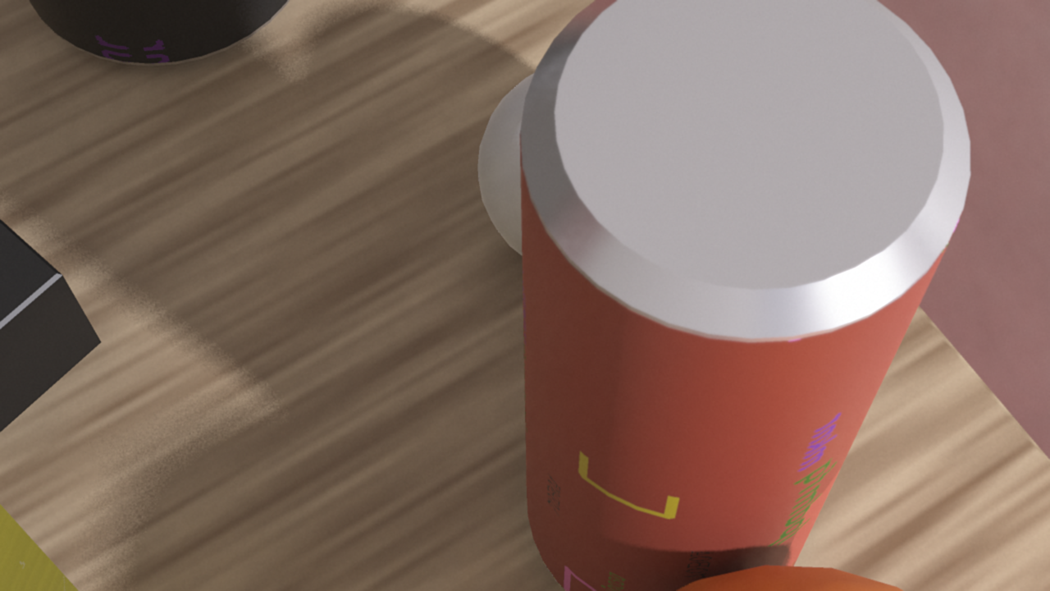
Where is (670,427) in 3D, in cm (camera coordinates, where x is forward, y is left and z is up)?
(19.9, -1.8, -1.7)

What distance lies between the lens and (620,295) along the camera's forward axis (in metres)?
0.176

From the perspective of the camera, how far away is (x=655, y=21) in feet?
0.618

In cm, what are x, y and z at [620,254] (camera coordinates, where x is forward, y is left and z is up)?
(17.5, -1.1, 0.5)

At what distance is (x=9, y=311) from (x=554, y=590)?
0.371ft

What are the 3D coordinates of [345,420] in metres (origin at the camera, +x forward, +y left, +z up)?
(0.310, 0.035, -0.025)

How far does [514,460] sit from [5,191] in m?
0.125

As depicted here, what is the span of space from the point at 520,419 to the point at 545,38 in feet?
0.302

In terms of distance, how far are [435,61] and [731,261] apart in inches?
7.36

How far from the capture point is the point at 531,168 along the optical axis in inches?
7.19

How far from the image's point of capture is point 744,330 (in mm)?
173

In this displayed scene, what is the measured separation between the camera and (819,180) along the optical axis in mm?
178

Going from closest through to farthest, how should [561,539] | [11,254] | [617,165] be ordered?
[617,165] → [561,539] → [11,254]

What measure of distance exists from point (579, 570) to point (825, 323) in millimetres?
110

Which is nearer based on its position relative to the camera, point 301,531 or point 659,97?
point 659,97

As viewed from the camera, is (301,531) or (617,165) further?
(301,531)

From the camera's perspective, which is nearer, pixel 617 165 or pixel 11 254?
pixel 617 165

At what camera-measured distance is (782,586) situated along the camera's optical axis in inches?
9.01

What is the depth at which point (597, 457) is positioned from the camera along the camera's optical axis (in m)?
0.221

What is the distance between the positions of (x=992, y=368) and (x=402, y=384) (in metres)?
0.582

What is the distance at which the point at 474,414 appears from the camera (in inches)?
12.21

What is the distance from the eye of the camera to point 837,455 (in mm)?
225

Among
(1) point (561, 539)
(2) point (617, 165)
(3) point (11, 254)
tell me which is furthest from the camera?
(3) point (11, 254)
